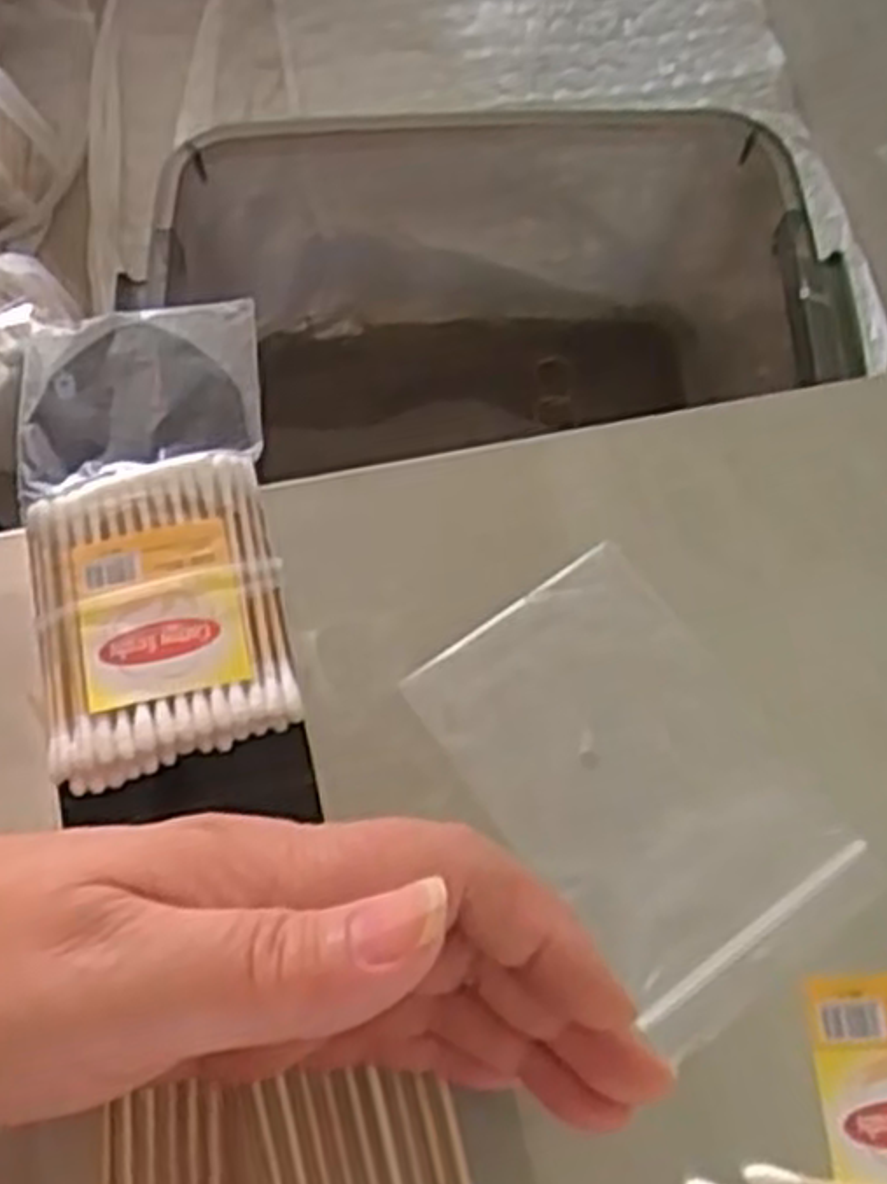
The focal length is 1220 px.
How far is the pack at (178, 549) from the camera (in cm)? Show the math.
Endpoints: (119, 313), (172, 766)
True span ≈ 11.9 cm
Apparent span = √((172 - 119)² + (766 - 313)²) = 456 px
Distance = focal length · true span / apparent span = 1220 · 11.9 / 456 = 31.8 cm
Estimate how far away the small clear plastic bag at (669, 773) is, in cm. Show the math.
Endpoints: (513, 604), (782, 979)
True span ≈ 11.1 cm
Apparent span = √((782 - 513)² + (979 - 604)²) = 462 px
Distance = focal length · true span / apparent span = 1220 · 11.1 / 462 = 29.3 cm
